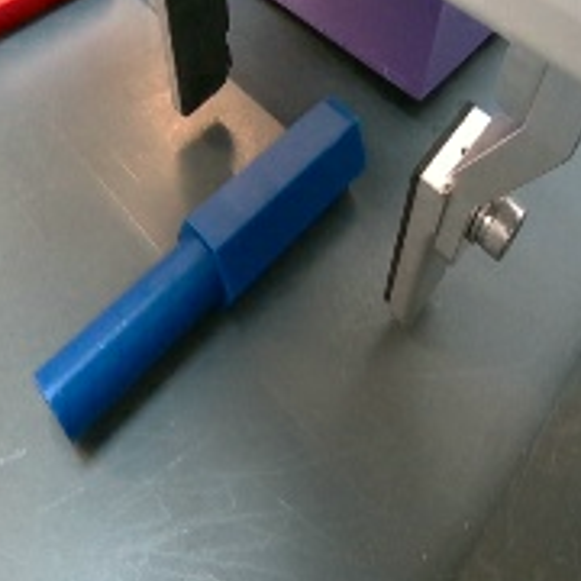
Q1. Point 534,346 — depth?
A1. 139 millimetres, roughly.

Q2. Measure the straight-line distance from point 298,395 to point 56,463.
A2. Approximately 59 millimetres.

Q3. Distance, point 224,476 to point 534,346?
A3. roughly 87 millimetres

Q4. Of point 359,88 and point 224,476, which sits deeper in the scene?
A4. Point 359,88 is the more distant one.

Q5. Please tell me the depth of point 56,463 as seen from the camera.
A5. Estimated at 116 millimetres.

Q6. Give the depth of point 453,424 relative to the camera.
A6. That's 127 millimetres.

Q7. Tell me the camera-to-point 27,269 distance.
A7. About 141 millimetres.

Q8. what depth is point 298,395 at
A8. It's 128 millimetres away.

